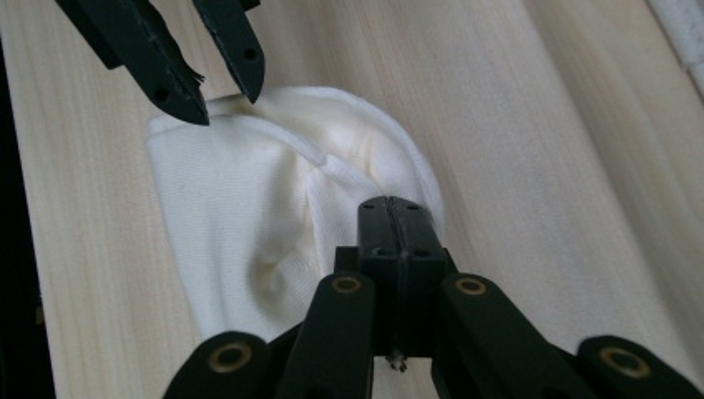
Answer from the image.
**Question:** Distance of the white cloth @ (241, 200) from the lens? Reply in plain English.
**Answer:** Approximately 0.09 m.

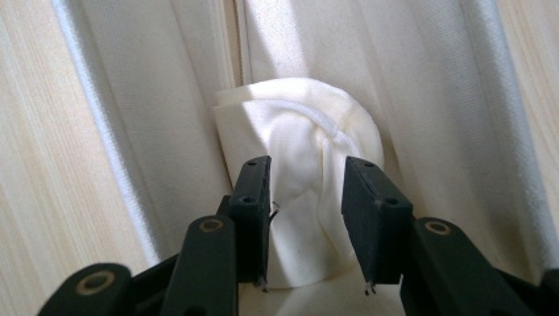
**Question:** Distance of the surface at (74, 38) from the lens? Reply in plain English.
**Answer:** Approximately 0.07 m.

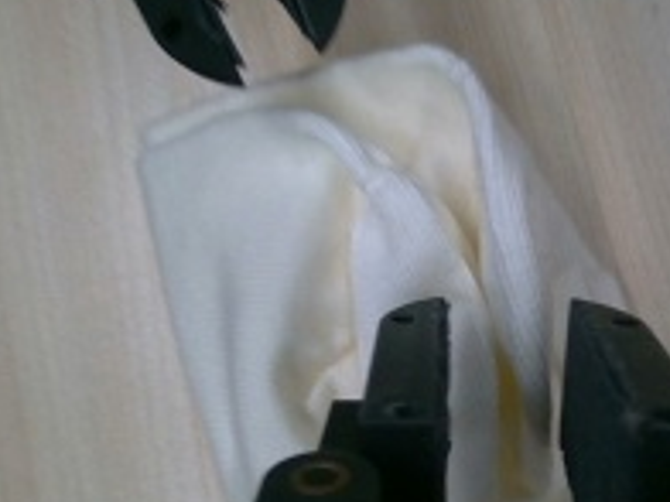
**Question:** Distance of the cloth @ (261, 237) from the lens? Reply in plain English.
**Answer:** Approximately 0.10 m.

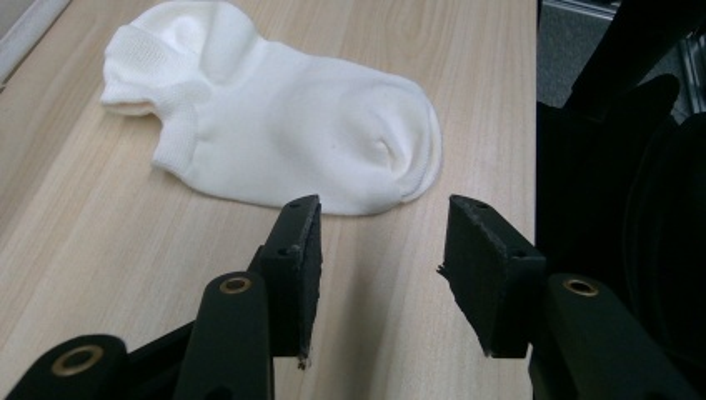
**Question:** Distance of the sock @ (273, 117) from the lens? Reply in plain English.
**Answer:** Approximately 0.17 m.

